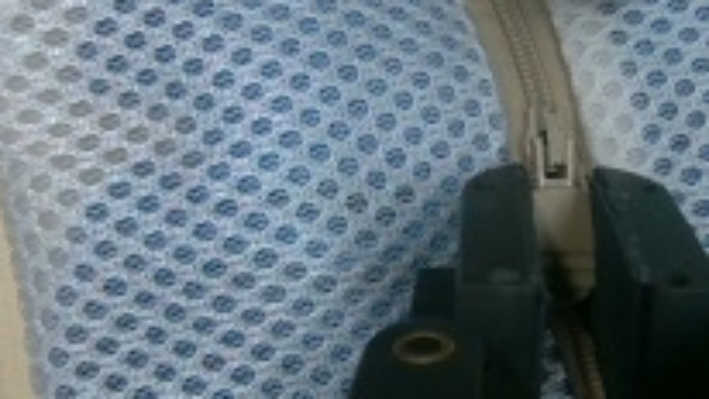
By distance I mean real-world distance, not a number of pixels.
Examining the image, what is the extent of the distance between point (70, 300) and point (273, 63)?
0.041 m

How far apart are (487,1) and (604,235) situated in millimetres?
44

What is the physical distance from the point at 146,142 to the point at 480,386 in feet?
0.232

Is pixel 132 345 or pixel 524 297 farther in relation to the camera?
pixel 132 345

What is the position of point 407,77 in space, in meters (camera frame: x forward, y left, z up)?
(0.101, -0.008, 0.016)

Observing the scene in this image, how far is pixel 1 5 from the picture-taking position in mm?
116

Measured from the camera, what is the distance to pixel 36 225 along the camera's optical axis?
0.117m

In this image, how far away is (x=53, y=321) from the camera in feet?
0.346

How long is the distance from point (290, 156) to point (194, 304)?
0.070 feet

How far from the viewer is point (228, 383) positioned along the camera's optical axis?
0.092 m

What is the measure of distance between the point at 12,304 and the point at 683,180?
0.323 feet

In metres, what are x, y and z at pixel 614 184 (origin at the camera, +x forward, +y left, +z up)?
(0.083, -0.030, 0.002)

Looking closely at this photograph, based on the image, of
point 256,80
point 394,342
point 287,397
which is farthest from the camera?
point 256,80

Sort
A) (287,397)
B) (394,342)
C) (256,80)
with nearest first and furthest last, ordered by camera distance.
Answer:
(394,342) → (287,397) → (256,80)

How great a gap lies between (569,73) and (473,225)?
31 millimetres

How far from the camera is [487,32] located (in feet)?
0.330

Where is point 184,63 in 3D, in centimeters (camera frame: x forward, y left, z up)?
(11.3, 2.4, 2.0)

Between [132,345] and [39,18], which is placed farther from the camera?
[39,18]

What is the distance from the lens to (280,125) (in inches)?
4.31

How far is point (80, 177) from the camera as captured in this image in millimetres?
113

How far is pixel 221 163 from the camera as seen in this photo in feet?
0.336

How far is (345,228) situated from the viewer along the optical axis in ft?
0.309

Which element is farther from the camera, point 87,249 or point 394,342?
point 87,249
